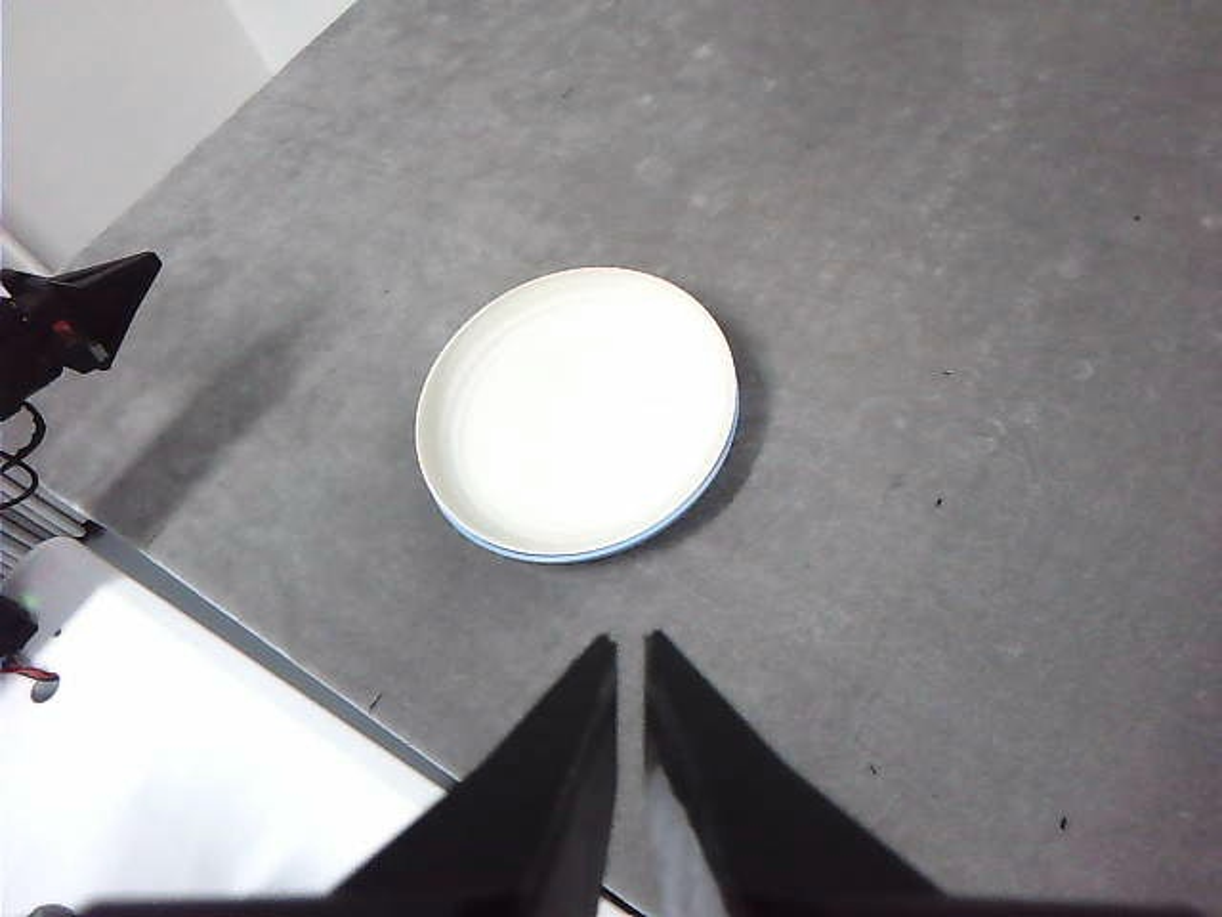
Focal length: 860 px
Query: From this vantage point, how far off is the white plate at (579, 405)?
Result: approx. 54.9 centimetres
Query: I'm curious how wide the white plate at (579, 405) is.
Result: approx. 20.0 centimetres
